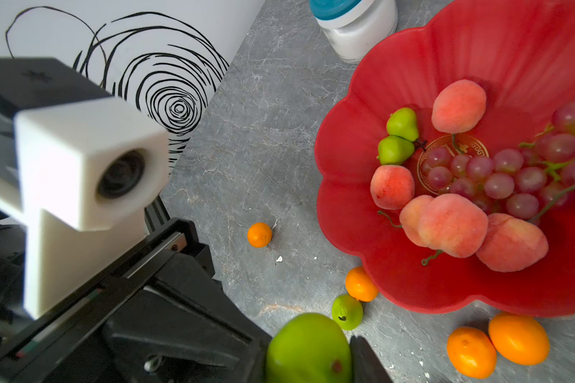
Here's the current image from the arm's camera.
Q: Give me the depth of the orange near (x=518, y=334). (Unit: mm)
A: about 164 millimetres
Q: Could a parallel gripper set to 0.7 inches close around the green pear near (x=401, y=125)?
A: no
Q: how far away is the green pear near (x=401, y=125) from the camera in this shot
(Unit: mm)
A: about 239 millimetres
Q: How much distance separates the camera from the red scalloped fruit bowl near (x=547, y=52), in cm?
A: about 18.8 centimetres
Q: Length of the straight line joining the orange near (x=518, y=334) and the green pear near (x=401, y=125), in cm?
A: about 18.4 centimetres
